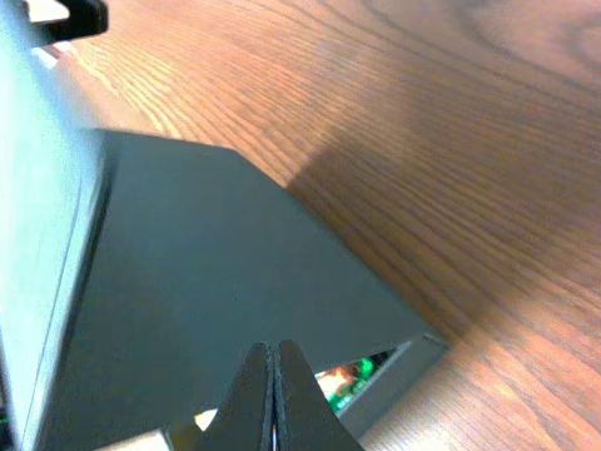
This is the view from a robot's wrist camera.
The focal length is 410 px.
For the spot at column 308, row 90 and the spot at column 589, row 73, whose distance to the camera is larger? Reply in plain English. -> The spot at column 308, row 90 is further.
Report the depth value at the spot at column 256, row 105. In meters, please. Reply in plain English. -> It's roughly 0.446 metres from the lens.
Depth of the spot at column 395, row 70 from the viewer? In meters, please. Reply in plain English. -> It's 0.370 metres away.
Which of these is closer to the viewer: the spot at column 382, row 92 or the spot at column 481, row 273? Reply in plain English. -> The spot at column 481, row 273 sits closer.
